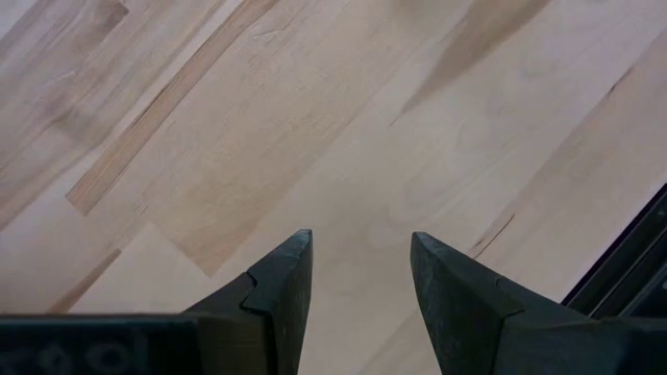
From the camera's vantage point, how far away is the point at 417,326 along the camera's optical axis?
168mm

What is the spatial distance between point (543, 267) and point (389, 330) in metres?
0.083

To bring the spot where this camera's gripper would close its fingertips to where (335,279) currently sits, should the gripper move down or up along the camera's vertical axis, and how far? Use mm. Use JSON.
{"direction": "down", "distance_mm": 26}

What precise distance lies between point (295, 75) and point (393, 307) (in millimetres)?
129

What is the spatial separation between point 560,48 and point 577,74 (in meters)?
0.016

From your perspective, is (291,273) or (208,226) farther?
(208,226)

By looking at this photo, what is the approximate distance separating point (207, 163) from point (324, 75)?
0.076 meters

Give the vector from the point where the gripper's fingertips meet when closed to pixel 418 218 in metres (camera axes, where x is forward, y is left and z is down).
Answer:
(0.061, -0.032, -0.005)

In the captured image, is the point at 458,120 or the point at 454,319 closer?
the point at 454,319

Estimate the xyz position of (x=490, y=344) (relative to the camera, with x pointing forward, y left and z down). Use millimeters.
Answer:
(65, -30, 30)

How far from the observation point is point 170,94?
0.585ft

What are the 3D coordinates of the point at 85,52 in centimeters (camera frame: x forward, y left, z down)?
(18.1, 13.6, -7.5)

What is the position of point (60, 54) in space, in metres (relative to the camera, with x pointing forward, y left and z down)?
(0.181, 0.150, -0.074)

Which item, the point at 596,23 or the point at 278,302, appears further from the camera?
the point at 596,23

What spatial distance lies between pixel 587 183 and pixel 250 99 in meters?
0.177

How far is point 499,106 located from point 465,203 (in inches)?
2.09

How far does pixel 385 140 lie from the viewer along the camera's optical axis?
0.173 meters

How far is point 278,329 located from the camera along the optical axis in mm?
69

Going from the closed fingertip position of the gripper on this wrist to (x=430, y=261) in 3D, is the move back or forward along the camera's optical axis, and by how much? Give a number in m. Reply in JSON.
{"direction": "back", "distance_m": 0.019}

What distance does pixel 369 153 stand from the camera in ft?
0.567

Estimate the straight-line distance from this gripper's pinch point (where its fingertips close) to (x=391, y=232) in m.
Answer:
0.064

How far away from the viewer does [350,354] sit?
0.551 ft

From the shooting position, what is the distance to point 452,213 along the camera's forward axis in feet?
0.558

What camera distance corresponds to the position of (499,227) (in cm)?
16.9

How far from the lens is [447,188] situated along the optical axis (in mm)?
171
